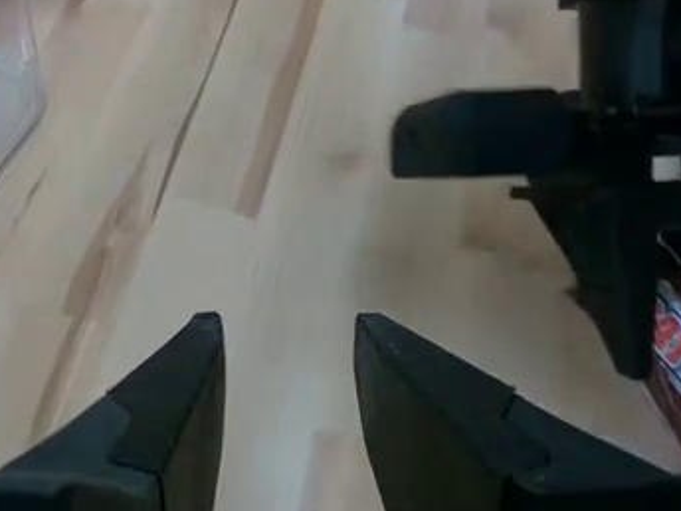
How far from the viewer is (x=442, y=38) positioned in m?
0.343

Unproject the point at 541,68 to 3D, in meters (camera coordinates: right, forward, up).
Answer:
(0.101, 0.344, 0.096)

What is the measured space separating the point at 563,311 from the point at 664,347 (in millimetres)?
38

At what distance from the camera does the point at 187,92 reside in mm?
302

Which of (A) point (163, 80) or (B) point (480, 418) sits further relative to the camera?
(A) point (163, 80)

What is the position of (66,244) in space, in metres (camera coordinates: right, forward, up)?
(-0.117, 0.259, 0.004)

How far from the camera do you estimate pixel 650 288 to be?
244 millimetres

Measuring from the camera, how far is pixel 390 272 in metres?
0.280

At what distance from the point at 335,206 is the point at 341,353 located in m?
0.067

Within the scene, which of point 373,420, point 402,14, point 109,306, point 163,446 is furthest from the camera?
point 402,14

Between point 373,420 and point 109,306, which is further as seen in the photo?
point 109,306

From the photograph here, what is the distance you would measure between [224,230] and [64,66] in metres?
0.122

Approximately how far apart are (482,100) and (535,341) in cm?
11.9

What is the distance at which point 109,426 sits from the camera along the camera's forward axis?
64 mm

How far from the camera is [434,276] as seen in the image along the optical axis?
0.283 metres

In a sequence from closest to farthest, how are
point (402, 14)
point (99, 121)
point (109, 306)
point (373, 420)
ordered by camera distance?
point (373, 420) → point (109, 306) → point (99, 121) → point (402, 14)

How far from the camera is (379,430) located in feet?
0.313

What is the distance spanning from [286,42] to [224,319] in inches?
6.01

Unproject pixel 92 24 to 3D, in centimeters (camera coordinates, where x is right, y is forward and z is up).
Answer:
(-12.8, 31.1, 11.9)

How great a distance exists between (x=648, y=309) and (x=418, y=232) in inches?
3.56

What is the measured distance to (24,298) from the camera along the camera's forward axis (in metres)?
0.246

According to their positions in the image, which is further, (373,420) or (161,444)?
(373,420)

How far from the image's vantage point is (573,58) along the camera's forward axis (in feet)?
1.153
